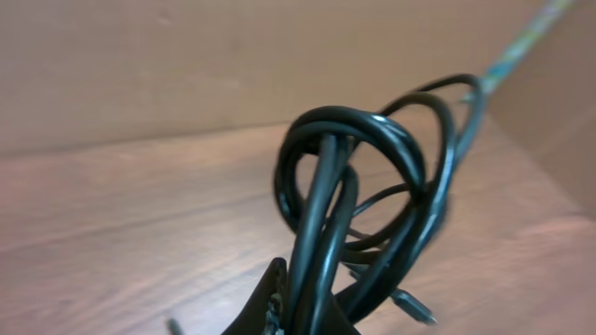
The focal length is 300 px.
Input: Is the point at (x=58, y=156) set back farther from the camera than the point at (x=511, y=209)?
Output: no
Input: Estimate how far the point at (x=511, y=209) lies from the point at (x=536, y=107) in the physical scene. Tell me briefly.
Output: 0.30 meters or so.
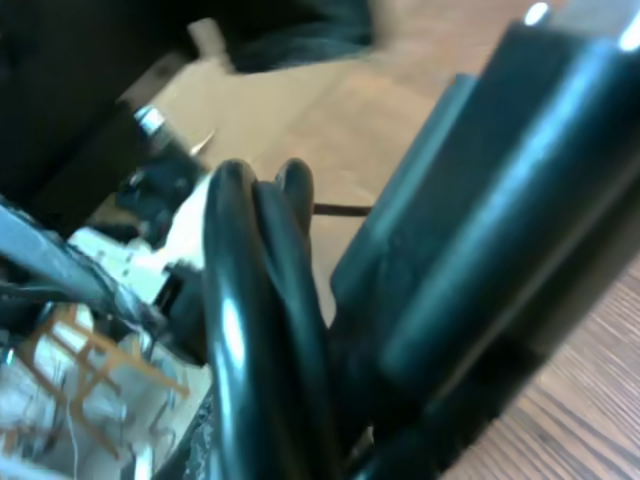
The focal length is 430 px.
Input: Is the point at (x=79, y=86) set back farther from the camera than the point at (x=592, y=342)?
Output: no
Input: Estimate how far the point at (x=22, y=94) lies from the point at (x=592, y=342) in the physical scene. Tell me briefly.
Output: 0.37 meters or so.
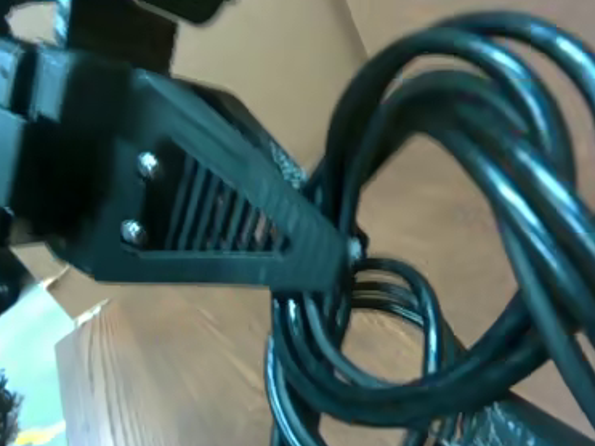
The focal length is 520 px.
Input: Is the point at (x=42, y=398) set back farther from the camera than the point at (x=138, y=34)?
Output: yes
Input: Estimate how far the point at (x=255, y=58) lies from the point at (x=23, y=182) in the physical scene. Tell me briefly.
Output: 0.92 meters or so.
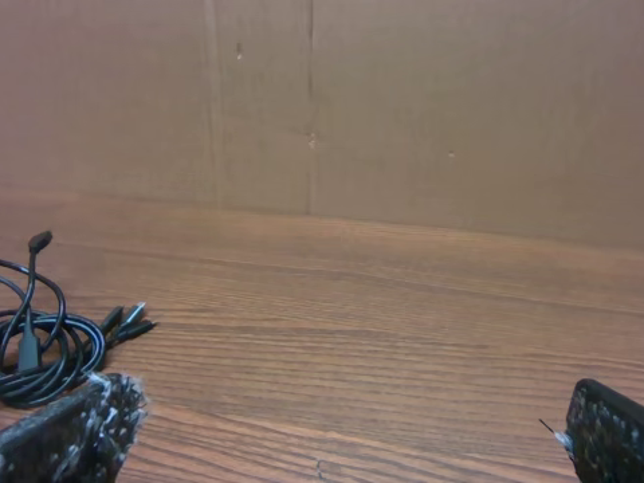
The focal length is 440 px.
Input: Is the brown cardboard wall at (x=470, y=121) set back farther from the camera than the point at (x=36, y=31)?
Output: no
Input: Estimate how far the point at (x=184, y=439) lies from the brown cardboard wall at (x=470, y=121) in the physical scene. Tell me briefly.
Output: 0.48 meters or so.
